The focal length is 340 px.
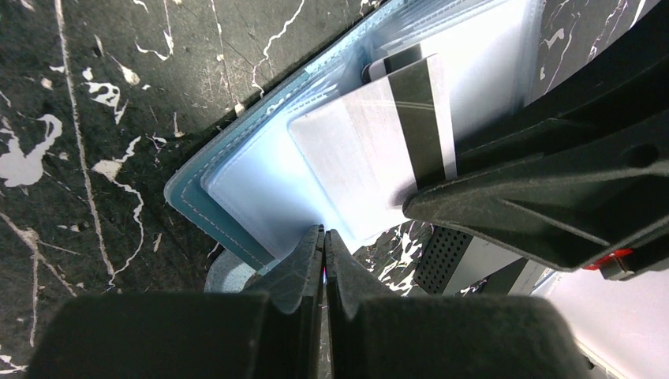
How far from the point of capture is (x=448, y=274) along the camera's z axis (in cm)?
23.1

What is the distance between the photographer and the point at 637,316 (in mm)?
636

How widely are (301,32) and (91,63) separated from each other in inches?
2.20

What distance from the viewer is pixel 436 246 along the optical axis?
0.235m

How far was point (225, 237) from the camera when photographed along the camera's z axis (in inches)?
4.71

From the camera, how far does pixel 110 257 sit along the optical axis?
0.106 meters

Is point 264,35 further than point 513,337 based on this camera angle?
Yes

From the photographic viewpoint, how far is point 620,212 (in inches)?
5.02

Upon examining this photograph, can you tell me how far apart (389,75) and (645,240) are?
0.424ft

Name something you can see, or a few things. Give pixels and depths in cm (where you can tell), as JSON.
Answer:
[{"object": "clear sleeve", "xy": [272, 197]}, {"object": "striped card", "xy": [370, 141], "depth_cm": 12.3}]

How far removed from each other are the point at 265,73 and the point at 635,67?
12.8 cm

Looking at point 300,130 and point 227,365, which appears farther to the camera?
point 300,130

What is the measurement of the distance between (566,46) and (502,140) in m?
0.118

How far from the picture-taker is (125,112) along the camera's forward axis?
3.41 inches

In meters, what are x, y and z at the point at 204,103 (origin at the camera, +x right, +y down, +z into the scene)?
(-0.035, -0.026, 0.097)

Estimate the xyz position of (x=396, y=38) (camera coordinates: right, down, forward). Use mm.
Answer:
(22, -50, 109)

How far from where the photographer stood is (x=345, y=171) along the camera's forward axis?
0.129m

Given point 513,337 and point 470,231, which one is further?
point 470,231
